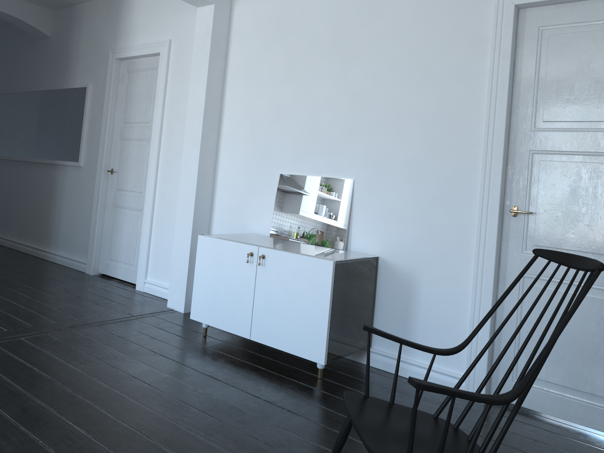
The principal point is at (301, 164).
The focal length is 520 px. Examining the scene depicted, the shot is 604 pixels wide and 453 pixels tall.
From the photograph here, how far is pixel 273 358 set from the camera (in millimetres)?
3446

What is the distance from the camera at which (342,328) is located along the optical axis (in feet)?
31.0

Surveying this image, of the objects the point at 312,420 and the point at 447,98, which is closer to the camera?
the point at 312,420

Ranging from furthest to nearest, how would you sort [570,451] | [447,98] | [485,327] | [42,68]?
[42,68] > [447,98] > [485,327] > [570,451]

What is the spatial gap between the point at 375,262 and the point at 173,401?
781 centimetres

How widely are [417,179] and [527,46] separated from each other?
41.0 inches

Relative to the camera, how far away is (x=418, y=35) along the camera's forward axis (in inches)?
138

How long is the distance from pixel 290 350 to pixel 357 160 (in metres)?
1.36

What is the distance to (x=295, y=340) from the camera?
10.5ft

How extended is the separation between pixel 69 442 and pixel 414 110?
8.65 feet

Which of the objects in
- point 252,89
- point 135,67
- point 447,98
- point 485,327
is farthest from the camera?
point 135,67

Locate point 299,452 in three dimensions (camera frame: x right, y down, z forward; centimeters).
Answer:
(-1, 126, 227)

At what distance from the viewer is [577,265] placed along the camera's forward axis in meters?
1.84

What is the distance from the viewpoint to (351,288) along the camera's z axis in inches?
383

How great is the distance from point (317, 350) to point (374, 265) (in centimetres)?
721

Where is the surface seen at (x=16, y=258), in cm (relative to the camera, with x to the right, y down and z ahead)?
(-336, 110, 610)

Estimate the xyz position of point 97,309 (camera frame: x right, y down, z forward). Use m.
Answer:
(-1.67, 1.18, 4.23)

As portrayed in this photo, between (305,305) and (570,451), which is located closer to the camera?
(570,451)

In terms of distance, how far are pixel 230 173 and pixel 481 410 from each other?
2593 millimetres

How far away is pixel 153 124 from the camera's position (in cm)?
513

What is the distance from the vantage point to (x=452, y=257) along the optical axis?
3.22m

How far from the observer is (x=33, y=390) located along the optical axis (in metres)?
2.64
